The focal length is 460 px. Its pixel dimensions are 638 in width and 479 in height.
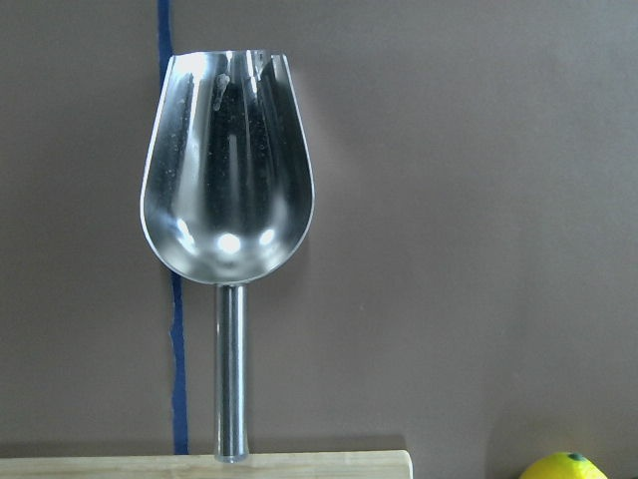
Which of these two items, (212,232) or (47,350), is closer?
(212,232)

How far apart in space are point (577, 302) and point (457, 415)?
10.8 cm

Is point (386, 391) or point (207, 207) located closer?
point (207, 207)

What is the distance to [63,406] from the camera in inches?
12.19

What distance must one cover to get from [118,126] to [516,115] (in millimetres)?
257

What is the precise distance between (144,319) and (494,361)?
233 millimetres

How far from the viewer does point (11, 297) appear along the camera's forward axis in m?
0.307

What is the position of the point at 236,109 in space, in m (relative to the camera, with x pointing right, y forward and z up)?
(-0.051, 0.280, 0.078)

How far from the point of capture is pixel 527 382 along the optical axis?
302 millimetres

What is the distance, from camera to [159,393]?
0.308 m

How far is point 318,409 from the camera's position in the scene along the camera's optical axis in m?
0.306

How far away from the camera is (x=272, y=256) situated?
0.273 m

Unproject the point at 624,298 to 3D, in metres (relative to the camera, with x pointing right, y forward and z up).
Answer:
(0.198, 0.299, -0.040)

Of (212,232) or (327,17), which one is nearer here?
(212,232)

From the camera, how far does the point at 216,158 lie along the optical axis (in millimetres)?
278

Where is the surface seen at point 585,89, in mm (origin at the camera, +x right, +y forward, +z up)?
(169, 293, 95)

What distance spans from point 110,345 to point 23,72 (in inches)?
7.40

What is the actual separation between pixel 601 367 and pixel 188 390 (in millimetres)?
272

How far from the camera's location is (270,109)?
28.3cm

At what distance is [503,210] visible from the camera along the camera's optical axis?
297mm

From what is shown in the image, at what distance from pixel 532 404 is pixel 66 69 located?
1.233 ft
